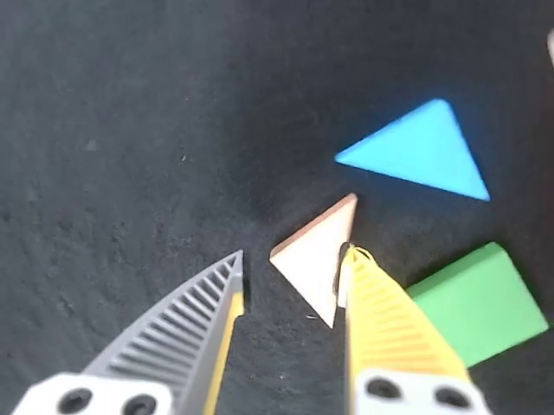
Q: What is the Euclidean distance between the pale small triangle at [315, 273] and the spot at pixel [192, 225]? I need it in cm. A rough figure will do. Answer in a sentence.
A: From the pale small triangle at [315, 273] to the spot at pixel [192, 225] it is 4 cm.
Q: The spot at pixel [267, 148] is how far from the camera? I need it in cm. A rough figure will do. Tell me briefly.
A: The depth of the spot at pixel [267, 148] is 12 cm.
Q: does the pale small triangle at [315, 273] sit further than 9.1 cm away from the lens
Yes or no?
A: yes
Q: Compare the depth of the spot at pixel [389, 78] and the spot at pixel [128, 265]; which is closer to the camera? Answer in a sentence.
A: Checking the spot at pixel [389, 78] against the spot at pixel [128, 265], the one with less depth is the spot at pixel [389, 78].
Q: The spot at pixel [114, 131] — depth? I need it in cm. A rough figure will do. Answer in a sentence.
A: The distance from the camera to the spot at pixel [114, 131] is 12 cm.
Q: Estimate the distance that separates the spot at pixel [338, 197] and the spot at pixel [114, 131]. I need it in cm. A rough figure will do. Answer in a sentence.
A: The spot at pixel [338, 197] and the spot at pixel [114, 131] are 7 cm apart.
